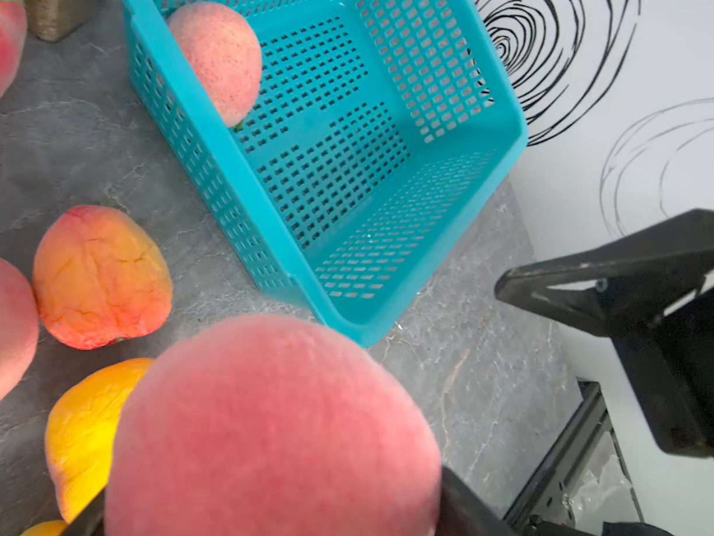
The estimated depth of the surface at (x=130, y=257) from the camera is 180 mm.
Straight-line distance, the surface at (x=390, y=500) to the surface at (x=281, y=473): 20 mm.
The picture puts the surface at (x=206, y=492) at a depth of 61 mm.
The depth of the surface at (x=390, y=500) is 71 mm.
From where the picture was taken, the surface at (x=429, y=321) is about 448 mm away.
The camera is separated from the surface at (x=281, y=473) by 64 mm.
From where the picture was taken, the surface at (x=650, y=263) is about 170 mm away.
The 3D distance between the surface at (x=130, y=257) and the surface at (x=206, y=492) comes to 155 mm.
